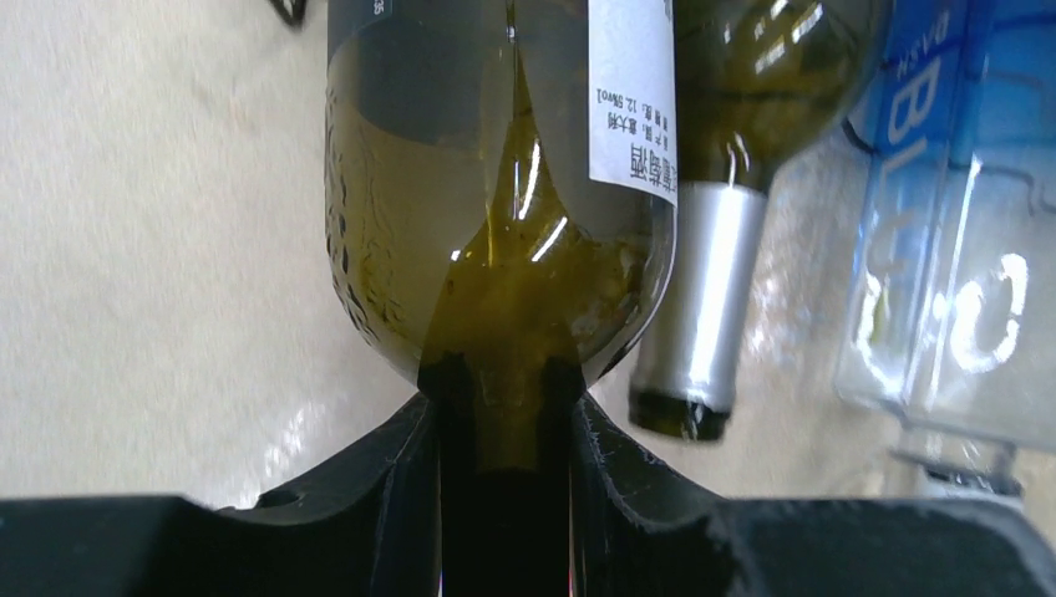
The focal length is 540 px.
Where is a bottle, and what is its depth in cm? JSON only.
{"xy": [499, 180], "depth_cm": 8.7}
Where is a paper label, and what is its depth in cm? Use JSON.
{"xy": [639, 131], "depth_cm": 9.2}
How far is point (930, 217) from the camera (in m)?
0.16
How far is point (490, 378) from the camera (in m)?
0.10
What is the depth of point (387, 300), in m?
0.10
